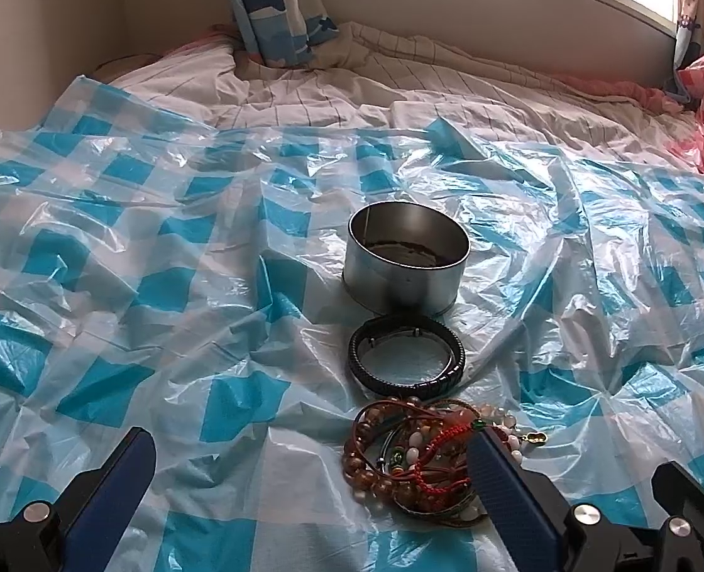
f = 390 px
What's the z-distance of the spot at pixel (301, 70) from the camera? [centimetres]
Approximately 88.1 centimeters.
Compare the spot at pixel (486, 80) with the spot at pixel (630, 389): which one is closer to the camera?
I'd say the spot at pixel (630, 389).
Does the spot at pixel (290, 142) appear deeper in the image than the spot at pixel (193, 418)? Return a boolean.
true
